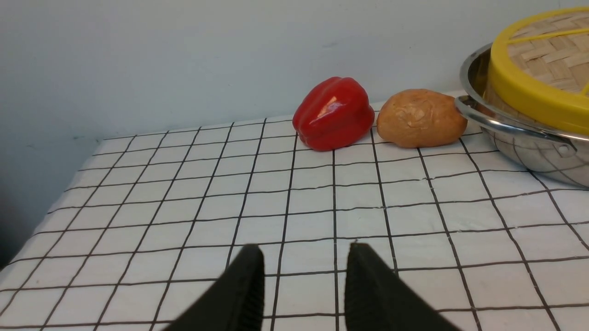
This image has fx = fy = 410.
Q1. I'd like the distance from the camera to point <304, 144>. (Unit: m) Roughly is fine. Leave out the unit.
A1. 0.46

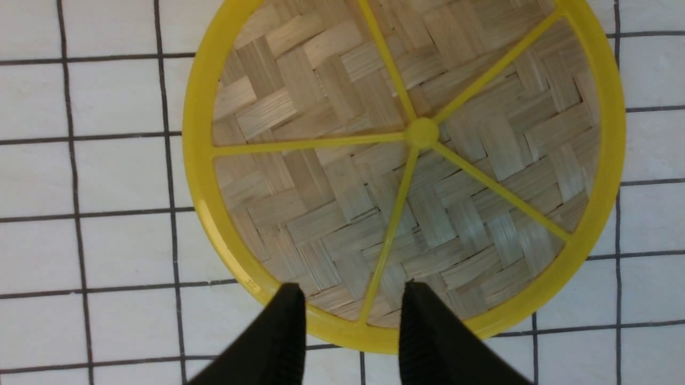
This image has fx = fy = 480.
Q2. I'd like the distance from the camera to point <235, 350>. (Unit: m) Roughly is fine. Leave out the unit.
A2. 0.08

